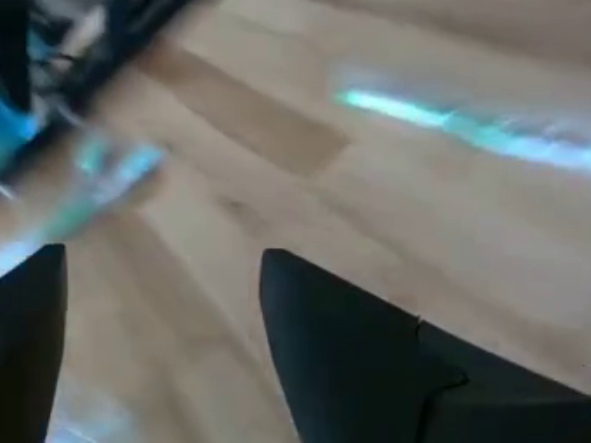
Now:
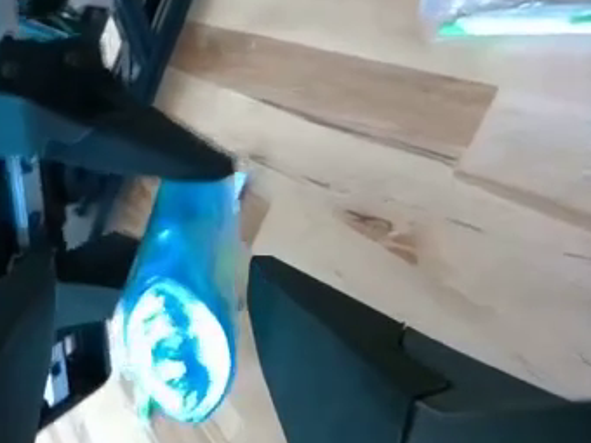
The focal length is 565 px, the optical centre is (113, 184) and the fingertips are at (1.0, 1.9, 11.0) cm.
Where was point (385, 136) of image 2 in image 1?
[266, 152]
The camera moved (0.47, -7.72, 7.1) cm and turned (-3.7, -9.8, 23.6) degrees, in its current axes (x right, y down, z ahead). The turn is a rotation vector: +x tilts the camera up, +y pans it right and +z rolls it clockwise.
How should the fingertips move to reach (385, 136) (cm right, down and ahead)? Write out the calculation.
In image 1: (266, 152)
Lens distortion: small
With the camera's turn undone = (266, 152) rotated by (3.7, 9.8, -23.6) degrees = (339, 30)
Shift in y = 30 − 136 = -106 px
Pixels from centre = 30 − 184 = -154 px
Depth = (focal length × move down − pixels from centre × move ahead) ÷ shift = (565 × (-7.72) − (-154) × 7.1) ÷ (-106) = (-4361.8 − (-1093.4)) ÷ (-106) = -3268.4 ÷ (-106) = 30.8 cm
Right of the camera = (x − centre x) × depth ÷ focal length = (385 − 113) × 30.8 ÷ 565 = 14.8 cm
Down from the camera = (y − centre y) × depth ÷ focal length = (136 − 184) × 30.8 ÷ 565 = -2.6 cm
From the fingertips = (right, down, depth) − fingertips = (14.8, -2.6, 30.8) − (1.0, 1.9, 11.0) = (13.8, -4.5, 19.8) cm
Would closing now pinch that exact spot? no
